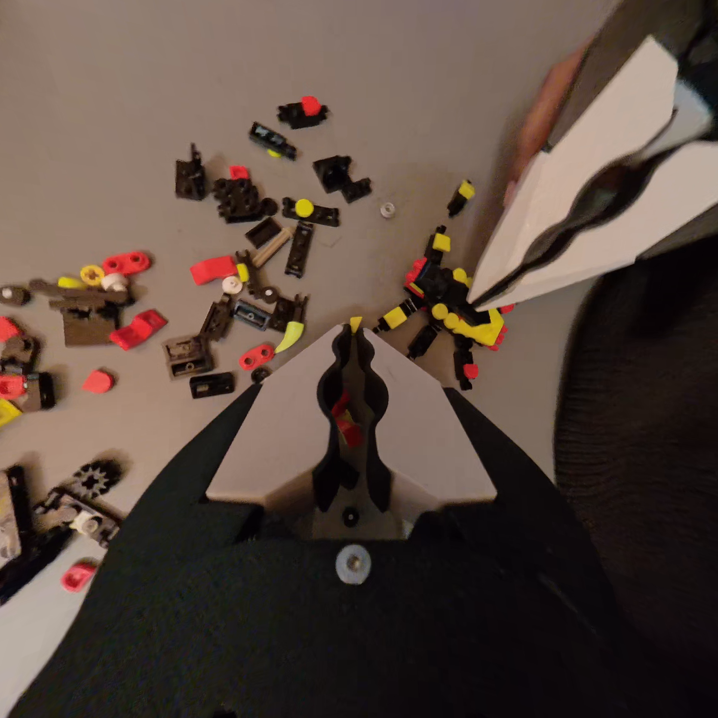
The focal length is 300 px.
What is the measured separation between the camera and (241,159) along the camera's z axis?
0.145m

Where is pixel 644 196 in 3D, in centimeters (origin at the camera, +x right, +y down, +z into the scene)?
(11.1, -6.3, 11.7)

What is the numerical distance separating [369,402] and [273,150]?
0.427 feet

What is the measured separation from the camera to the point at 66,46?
123 mm

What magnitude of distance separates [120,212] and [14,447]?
0.317 ft

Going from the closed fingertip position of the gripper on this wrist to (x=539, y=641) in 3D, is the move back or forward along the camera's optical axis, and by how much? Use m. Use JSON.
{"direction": "back", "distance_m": 0.110}

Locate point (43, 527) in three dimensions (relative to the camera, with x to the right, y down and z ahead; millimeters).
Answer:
(-112, 60, 107)

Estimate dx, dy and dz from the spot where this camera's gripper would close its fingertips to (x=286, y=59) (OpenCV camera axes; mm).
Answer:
(-37, -141, 3)

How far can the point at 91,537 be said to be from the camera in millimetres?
109

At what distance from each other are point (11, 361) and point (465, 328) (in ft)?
0.611

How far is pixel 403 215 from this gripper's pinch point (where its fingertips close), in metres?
0.076

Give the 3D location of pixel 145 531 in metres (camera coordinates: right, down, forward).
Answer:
(-0.041, 0.033, 0.058)

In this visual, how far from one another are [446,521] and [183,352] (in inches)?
4.68

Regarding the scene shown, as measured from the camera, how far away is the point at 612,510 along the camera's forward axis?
0.602 feet

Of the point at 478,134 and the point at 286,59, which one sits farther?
the point at 478,134

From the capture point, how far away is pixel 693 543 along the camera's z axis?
16.5cm

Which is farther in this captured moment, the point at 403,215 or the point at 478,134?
the point at 478,134

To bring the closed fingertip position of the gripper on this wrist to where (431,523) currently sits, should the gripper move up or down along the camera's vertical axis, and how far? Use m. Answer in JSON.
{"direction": "down", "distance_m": 0.047}

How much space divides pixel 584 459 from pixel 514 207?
0.510 feet

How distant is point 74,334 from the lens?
11.3 cm

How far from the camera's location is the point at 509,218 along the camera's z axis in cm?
13.1

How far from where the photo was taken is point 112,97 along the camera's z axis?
0.417 ft

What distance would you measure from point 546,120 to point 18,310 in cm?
23.3

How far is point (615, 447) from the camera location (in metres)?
0.181

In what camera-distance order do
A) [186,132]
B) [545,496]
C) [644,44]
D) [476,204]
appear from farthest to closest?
[476,204]
[186,132]
[644,44]
[545,496]

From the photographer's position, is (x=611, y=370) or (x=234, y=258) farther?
(x=611, y=370)

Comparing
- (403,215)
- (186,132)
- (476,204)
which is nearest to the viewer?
(186,132)
